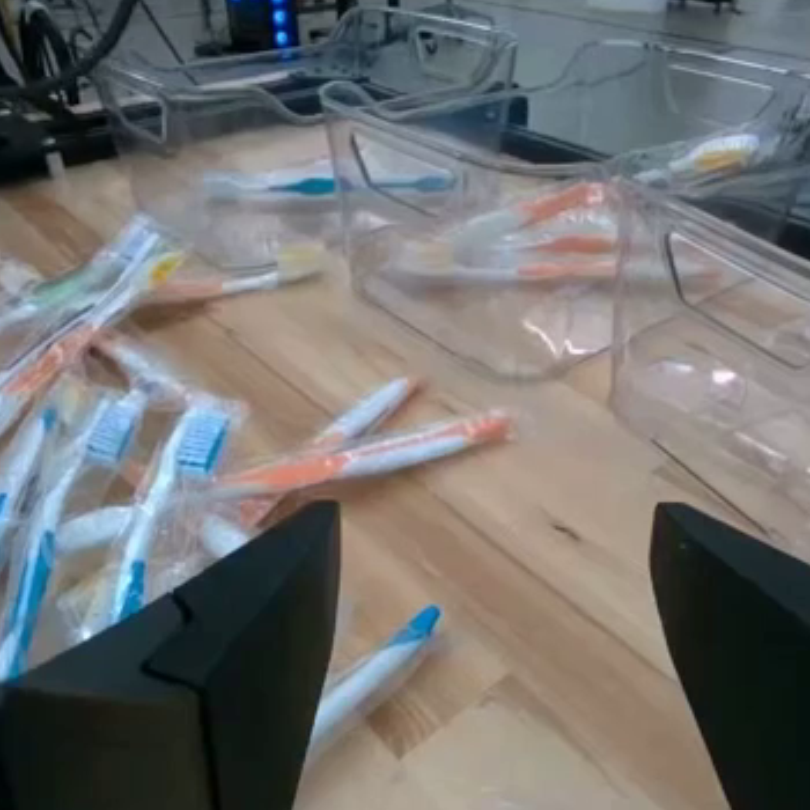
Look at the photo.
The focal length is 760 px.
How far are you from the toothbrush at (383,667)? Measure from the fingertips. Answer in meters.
Estimated at 0.124 meters.

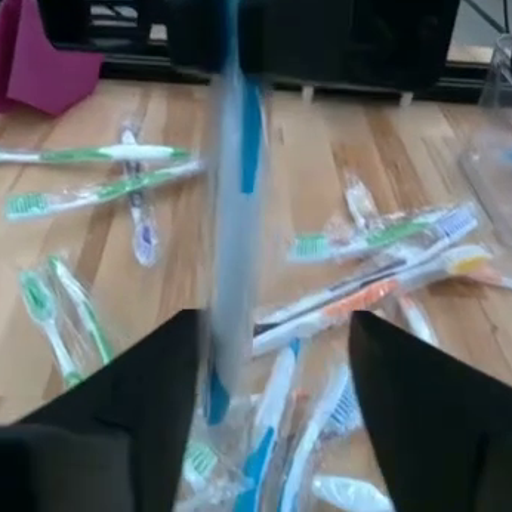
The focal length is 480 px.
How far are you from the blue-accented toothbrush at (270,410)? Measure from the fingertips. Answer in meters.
Estimated at 0.133 meters.

